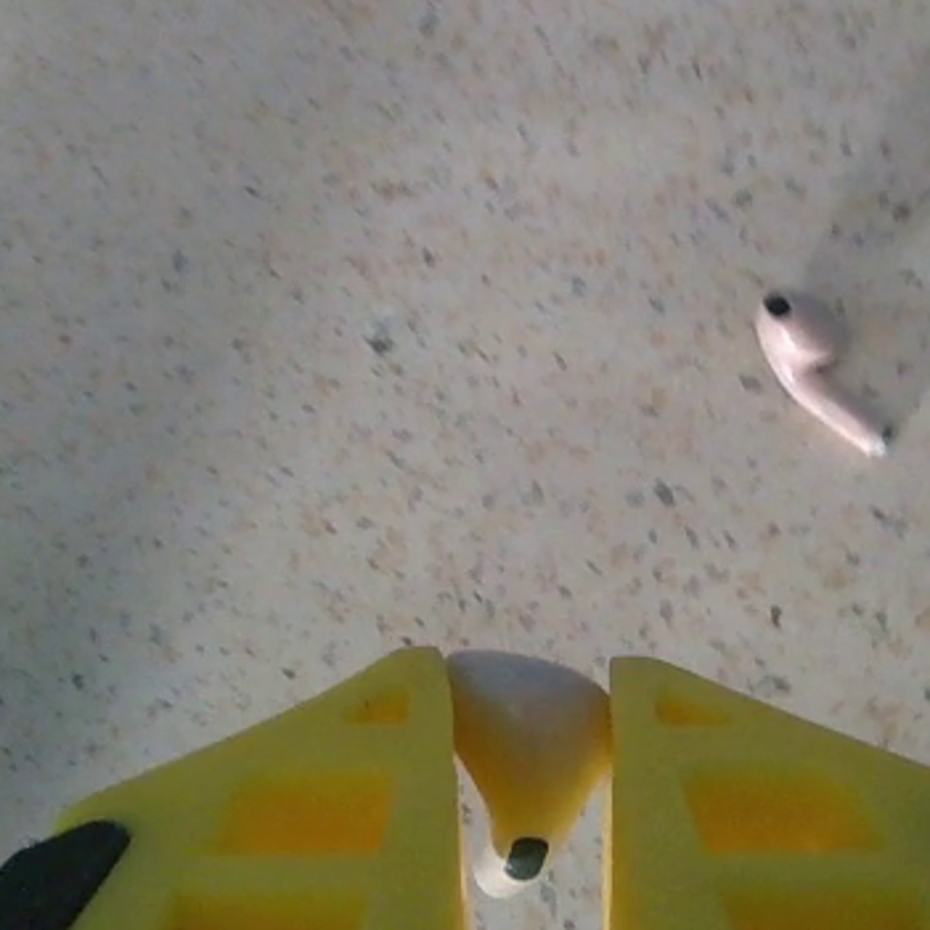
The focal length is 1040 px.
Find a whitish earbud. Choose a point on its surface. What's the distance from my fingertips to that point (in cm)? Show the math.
Where the fingertips would meet: pixel (536, 714), depth ≈ 9.3 cm
Whitish earbud: pixel (801, 337), depth ≈ 17.7 cm
Ahead = object depth - fingertip depth = 17.7 - 9.3 = 8.4 cm
Right of the fingertips ≈ 4.7 cm
Down from the fingertips ≈ -3.3 cm
Distance = √(ahead² + right² + down²) = √(8.4² + 4.7² + (-3.3)²) = 10.2 cm
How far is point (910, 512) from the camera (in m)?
0.178
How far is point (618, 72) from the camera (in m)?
0.214
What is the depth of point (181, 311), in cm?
25.5
